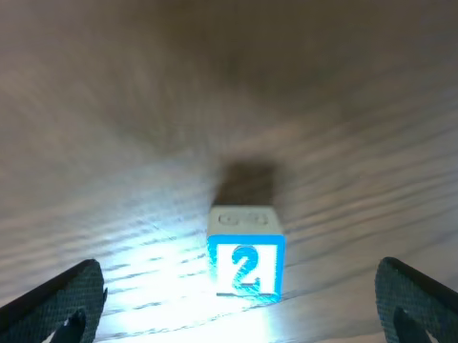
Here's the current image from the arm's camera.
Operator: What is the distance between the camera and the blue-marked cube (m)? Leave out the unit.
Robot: 0.11
